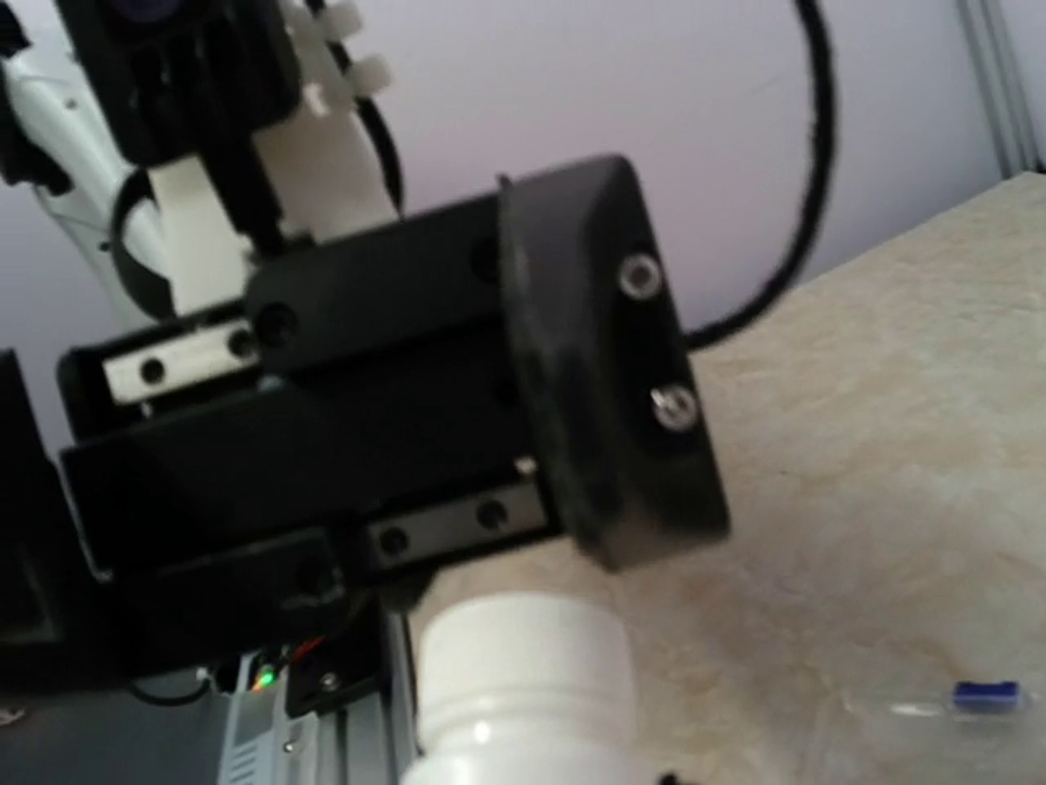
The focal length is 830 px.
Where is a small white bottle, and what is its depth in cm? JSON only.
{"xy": [525, 686], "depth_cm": 8.4}
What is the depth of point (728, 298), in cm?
78.5
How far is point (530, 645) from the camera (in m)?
0.088
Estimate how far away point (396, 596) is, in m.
0.136
